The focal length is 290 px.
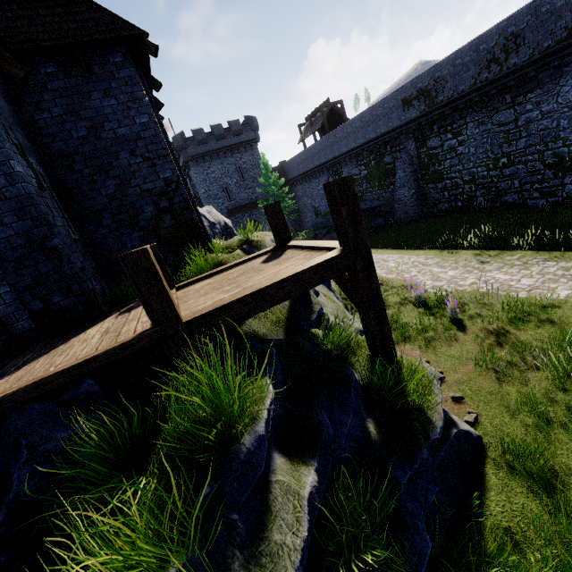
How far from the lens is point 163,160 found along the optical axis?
824 cm

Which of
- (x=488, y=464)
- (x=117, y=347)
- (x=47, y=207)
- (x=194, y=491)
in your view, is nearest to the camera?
(x=194, y=491)

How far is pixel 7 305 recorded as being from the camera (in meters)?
5.03

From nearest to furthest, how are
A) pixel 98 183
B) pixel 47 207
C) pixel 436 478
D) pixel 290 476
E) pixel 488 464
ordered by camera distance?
pixel 290 476 → pixel 436 478 → pixel 488 464 → pixel 47 207 → pixel 98 183

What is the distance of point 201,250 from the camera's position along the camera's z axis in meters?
9.01

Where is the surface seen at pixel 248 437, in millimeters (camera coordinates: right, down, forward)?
(-341, 1358, 2564)

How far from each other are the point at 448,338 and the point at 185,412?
25.0ft

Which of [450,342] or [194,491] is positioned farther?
[450,342]

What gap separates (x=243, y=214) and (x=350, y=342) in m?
38.5

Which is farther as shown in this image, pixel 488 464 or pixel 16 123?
pixel 16 123

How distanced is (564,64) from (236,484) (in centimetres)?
2266

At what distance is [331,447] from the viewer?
124 inches

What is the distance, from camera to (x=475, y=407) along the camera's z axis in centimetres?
573

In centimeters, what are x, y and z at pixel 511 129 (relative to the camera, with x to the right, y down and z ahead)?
(1369, -951, 1734)

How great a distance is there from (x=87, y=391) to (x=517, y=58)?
23511mm

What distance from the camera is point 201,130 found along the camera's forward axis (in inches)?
1449

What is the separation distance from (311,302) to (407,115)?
22.1 metres

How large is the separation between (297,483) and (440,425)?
2.40m

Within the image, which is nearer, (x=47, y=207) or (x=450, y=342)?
(x=47, y=207)

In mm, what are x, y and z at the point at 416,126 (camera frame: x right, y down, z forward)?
(10238, -12559, 22516)

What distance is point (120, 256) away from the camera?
3.24 meters

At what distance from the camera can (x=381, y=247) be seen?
20109mm

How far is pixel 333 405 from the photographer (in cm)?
391
